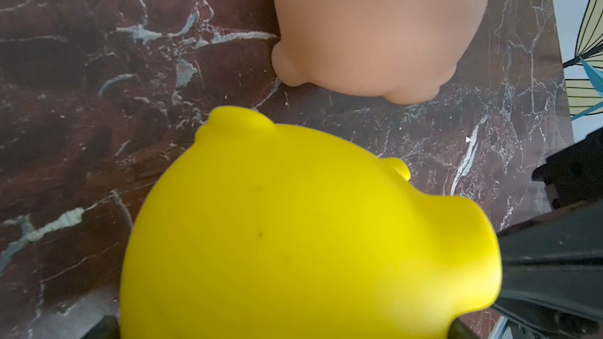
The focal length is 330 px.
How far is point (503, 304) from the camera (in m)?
0.133
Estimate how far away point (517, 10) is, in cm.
43.0
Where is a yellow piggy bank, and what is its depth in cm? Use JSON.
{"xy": [301, 279], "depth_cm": 7.2}
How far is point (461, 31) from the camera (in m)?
0.142
